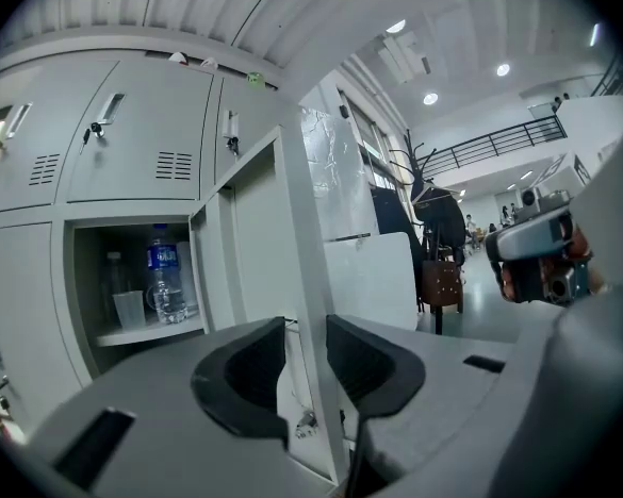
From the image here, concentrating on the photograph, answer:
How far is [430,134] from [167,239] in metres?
7.015

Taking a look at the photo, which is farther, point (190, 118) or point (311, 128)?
point (311, 128)

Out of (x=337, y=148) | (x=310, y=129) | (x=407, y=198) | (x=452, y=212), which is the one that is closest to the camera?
(x=310, y=129)

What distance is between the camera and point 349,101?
3.018 metres

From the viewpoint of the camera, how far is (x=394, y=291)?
539 millimetres

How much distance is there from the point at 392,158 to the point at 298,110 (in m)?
5.273

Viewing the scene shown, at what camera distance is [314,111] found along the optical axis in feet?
1.979

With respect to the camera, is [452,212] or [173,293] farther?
[452,212]

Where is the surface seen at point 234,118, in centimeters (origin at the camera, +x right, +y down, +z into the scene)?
(-19.7, -33.8, 31.3)

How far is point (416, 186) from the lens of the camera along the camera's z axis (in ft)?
3.111

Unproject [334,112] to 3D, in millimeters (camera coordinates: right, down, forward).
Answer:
(327, -1772, 1662)

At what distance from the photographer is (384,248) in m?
0.514

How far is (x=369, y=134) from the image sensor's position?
11.345 ft

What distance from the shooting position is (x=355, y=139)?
2.578ft

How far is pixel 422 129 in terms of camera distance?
4.132 meters

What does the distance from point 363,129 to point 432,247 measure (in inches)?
149.18

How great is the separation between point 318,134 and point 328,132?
3.63 inches

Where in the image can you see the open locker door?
(258, 245)
